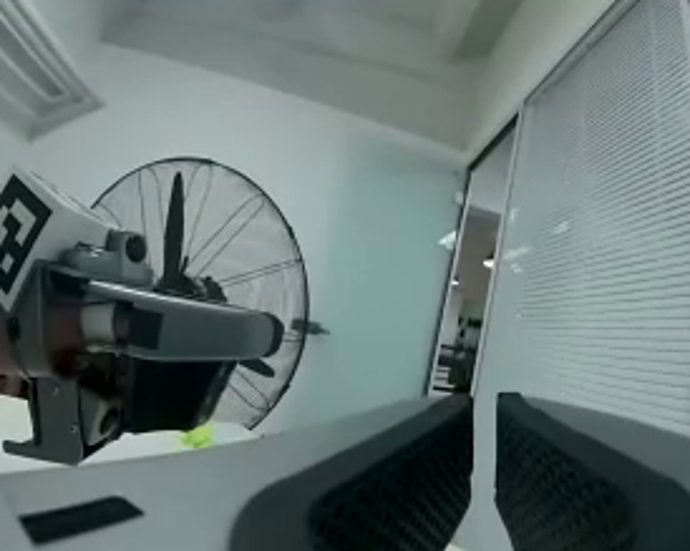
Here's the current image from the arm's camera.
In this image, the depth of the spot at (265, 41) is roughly 108.0 in.
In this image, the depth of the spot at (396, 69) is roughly 109.0 in.
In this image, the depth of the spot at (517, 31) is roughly 80.6 in.
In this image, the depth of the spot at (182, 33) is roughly 107.4 in.
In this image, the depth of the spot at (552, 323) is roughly 42.0 in.
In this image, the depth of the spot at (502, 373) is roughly 53.1 in.
